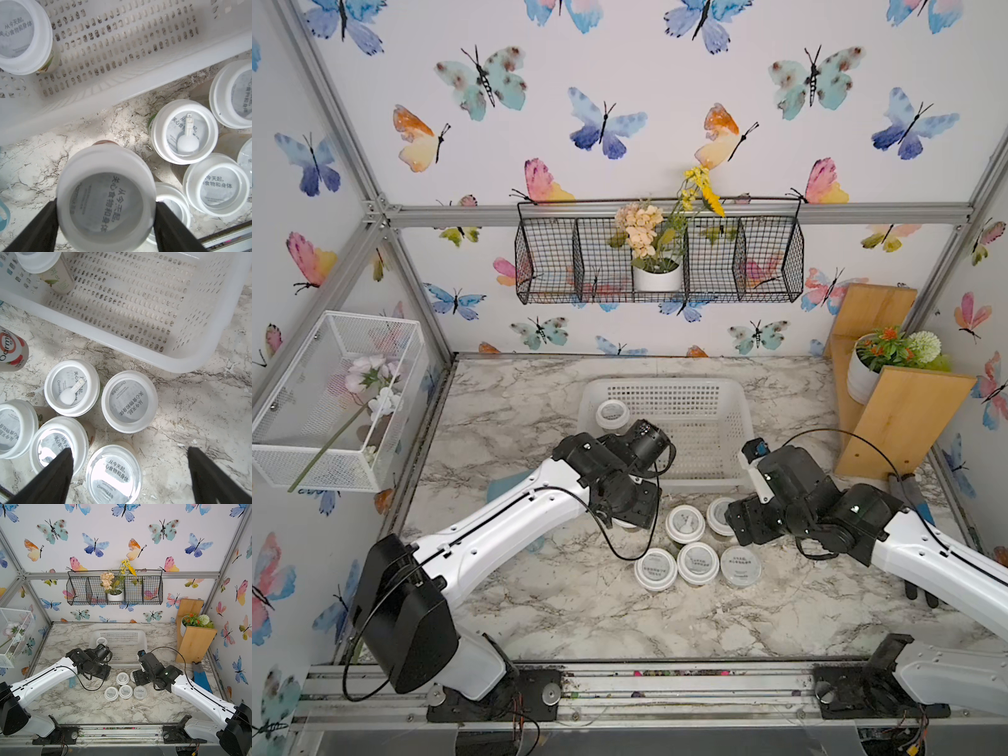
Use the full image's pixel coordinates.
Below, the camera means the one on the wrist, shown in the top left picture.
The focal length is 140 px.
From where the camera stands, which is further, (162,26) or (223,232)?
(223,232)

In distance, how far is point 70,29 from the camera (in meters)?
0.201

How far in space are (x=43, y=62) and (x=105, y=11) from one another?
131 mm

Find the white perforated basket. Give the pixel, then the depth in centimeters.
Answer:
(97, 104), 12.5 centimeters

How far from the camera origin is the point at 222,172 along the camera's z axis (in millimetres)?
178

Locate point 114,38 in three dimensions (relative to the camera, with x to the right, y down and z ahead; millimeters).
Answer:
(-18, -122, 214)

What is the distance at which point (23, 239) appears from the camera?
55 mm

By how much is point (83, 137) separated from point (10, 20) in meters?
0.158

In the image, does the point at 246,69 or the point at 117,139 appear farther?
the point at 117,139

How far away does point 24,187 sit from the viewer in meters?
0.217

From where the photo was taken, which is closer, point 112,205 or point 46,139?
point 112,205

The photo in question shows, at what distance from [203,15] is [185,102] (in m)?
0.147

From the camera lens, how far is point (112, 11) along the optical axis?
0.689ft

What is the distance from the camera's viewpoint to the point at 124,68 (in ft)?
0.718

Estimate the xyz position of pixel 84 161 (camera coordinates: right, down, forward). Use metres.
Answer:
(-0.025, 0.020, 0.079)

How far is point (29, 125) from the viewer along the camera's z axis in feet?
0.377

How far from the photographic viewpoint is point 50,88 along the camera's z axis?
0.206 m

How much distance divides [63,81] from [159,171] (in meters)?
0.209
